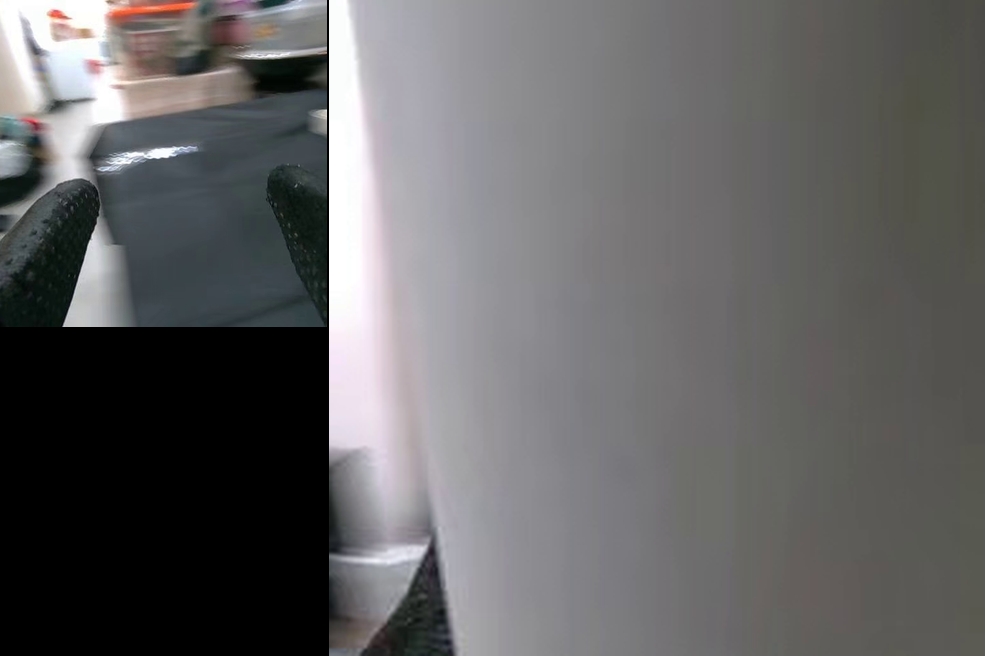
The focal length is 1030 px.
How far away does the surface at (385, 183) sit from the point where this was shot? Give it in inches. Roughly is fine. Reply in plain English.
Somewhere near 2 inches.
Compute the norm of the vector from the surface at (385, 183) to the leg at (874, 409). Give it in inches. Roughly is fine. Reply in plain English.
The distance is about 1 inch.
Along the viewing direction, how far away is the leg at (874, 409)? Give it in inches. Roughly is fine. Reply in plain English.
About 2 inches from the camera.
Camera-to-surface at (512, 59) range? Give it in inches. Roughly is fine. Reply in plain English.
Close to 2 inches.
